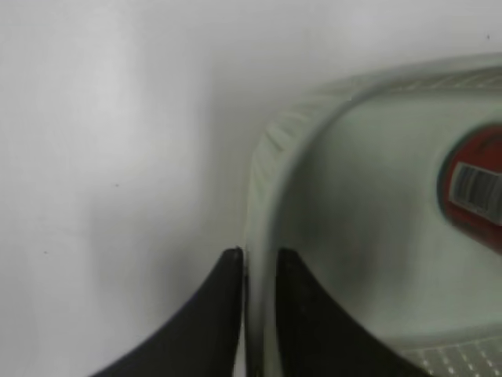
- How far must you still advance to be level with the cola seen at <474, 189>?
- 1.7 inches
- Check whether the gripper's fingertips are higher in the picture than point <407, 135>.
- no
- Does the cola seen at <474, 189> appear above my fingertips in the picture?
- yes
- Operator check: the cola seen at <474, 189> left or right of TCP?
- right
